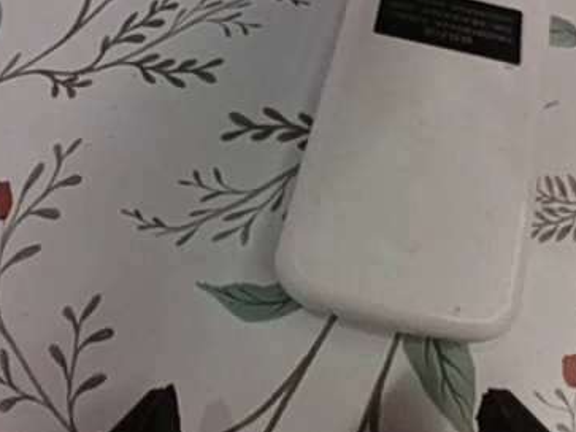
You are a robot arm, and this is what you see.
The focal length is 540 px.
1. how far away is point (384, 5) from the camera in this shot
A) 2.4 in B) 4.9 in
B)
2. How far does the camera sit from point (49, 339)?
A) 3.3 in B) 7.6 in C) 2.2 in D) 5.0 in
D)
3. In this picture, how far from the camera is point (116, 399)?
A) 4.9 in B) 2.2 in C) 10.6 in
A)
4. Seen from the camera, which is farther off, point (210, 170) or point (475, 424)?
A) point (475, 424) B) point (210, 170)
B)
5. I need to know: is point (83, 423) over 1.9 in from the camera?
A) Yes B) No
A)
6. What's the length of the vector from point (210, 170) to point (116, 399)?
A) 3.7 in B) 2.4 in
B)
